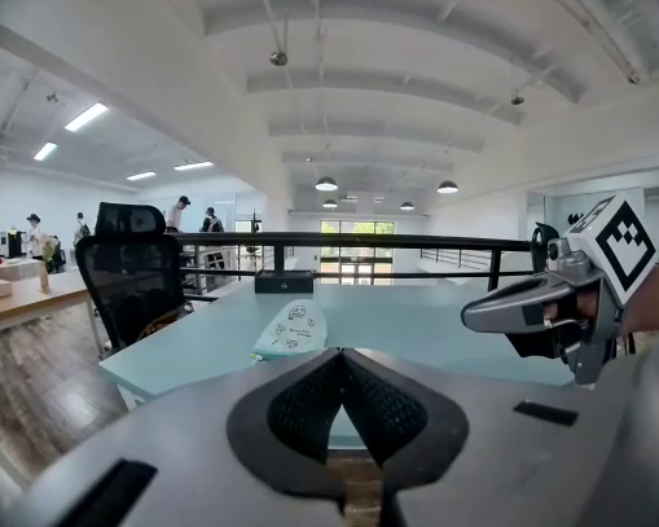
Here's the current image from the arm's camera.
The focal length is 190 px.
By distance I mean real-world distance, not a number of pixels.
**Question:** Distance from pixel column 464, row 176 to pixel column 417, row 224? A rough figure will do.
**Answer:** approx. 226 cm

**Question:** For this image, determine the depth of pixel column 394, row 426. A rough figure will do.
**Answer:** approx. 7 cm

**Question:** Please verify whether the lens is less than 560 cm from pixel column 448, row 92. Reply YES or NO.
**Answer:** YES

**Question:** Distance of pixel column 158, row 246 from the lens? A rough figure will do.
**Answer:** approx. 80 cm

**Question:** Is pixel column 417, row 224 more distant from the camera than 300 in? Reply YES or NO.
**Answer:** NO

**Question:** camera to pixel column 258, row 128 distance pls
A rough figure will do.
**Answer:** approx. 369 cm

